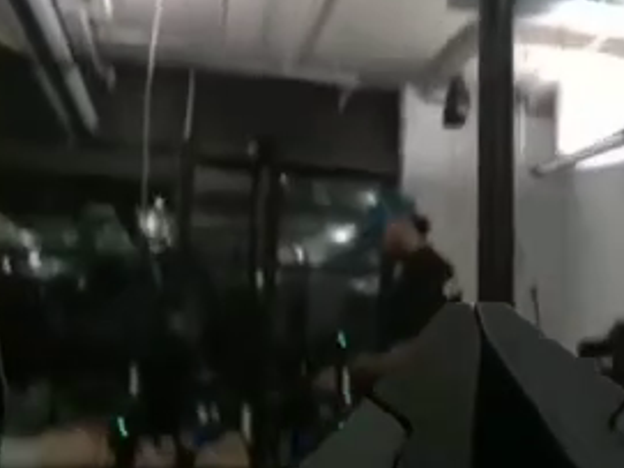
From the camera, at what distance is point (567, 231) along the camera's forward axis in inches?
152.83

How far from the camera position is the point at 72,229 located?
394.8cm

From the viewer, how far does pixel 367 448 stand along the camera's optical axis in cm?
6.5

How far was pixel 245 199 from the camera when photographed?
403.2cm

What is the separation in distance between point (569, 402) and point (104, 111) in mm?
4181

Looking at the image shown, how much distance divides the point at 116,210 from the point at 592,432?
4.04 m

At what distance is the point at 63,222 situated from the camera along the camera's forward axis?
12.972 feet

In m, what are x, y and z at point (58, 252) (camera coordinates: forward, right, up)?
(3.926, -1.244, -0.088)

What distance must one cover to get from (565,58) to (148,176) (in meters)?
2.28

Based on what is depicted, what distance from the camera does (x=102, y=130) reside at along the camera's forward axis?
13.263 feet

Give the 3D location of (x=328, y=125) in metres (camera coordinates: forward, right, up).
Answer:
(4.138, 0.099, 0.598)

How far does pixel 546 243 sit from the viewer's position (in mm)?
3884

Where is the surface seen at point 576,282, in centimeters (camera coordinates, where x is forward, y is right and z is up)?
(382.9, 140.7, -25.9)

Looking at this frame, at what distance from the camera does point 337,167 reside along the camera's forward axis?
408.4 centimetres

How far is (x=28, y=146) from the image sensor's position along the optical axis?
4005mm
